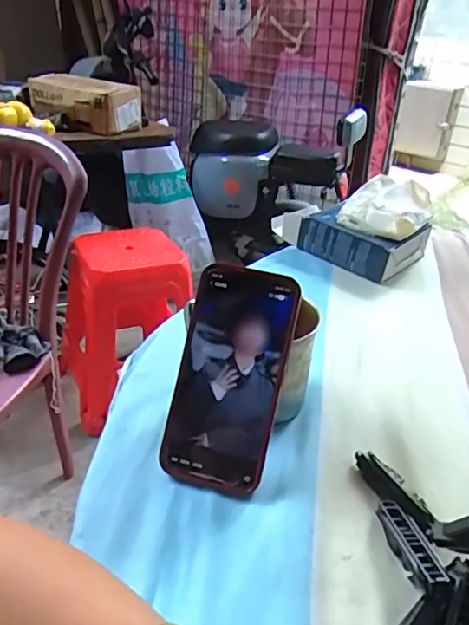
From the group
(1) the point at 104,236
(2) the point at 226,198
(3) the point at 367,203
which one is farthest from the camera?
(2) the point at 226,198

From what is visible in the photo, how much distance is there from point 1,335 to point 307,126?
208.0cm

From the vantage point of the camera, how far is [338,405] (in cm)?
48.0

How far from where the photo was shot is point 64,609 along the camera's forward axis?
0.25m

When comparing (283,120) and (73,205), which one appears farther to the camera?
(283,120)

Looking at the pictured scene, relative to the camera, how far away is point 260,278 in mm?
398

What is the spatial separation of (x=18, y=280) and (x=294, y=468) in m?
1.72

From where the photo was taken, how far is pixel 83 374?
1.90 meters

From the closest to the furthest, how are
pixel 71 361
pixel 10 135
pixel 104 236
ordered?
pixel 10 135 → pixel 104 236 → pixel 71 361

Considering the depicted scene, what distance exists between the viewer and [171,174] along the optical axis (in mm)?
2251

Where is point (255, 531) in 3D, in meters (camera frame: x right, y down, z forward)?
(0.014, 0.146, 0.360)

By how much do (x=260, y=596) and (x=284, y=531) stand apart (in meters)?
0.05

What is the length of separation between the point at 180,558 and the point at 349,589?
0.11 meters

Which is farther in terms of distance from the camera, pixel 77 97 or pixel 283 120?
pixel 283 120

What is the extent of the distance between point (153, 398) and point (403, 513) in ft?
0.75

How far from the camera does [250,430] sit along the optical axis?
0.39 meters

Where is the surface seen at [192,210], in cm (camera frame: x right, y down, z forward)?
(-17.8, -43.7, 227.7)

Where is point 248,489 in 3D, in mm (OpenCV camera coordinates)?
(10, 126, 385)

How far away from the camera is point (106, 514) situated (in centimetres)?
37.3

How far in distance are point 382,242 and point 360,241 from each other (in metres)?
0.03

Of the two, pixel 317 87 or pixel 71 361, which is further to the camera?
pixel 317 87

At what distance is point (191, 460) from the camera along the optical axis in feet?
1.29

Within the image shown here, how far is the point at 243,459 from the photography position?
1.273 feet
